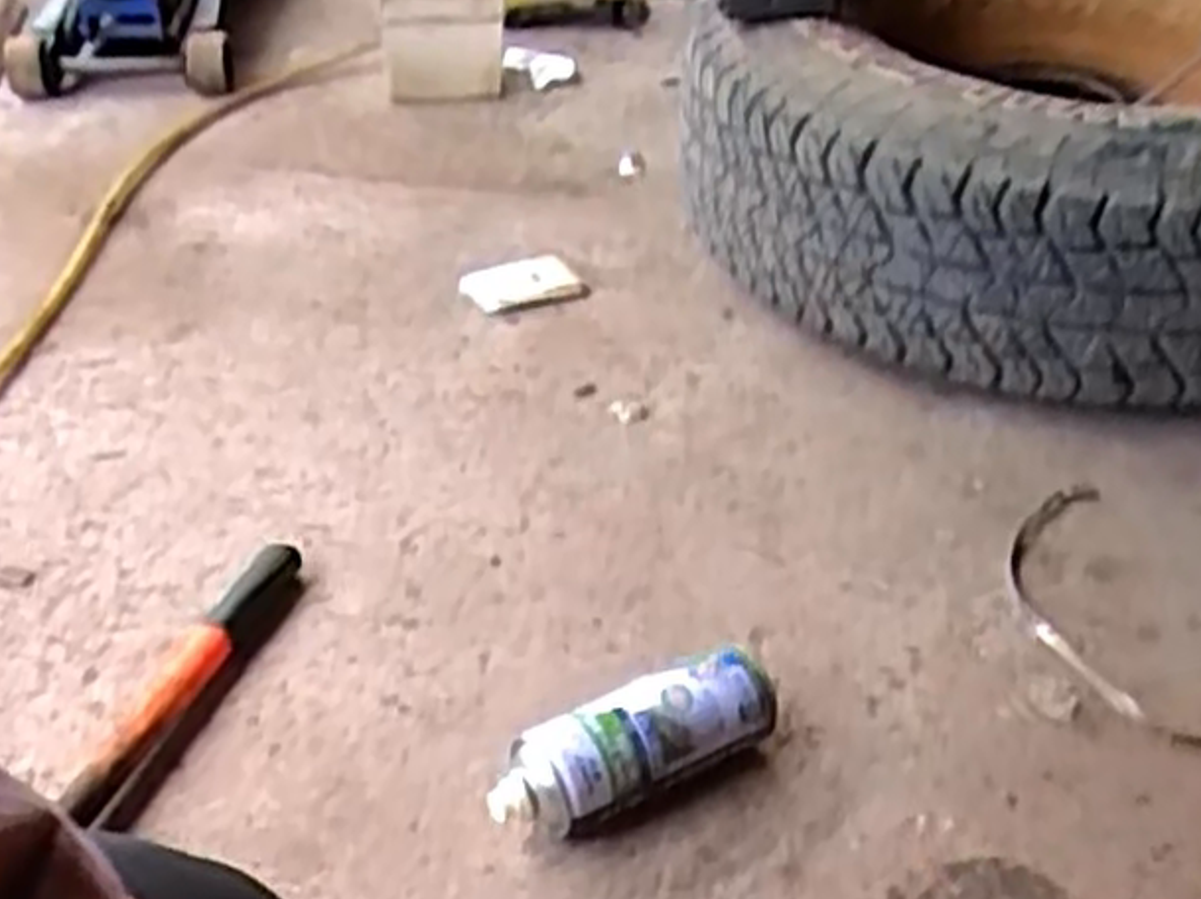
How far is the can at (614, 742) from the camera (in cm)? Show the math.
Edges: (490, 816), (773, 683)
Physical size ≈ 19.3 cm
Apparent size = √((773 − 490)² + (816 − 683)²) = 313 px
Focal length ≈ 1360 px
Depth = focal length × physical size / apparent size = 1360 × 19.3 / 313 = 83.9 cm
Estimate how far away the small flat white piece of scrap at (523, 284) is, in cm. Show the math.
Edges: (463, 297), (577, 272)
Physical size ≈ 11.5 cm
Apparent size = √((577 − 463)² + (297 − 272)²) = 117 px
Depth = focal length × physical size / apparent size = 1360 × 11.5 / 117 = 133.7 cm
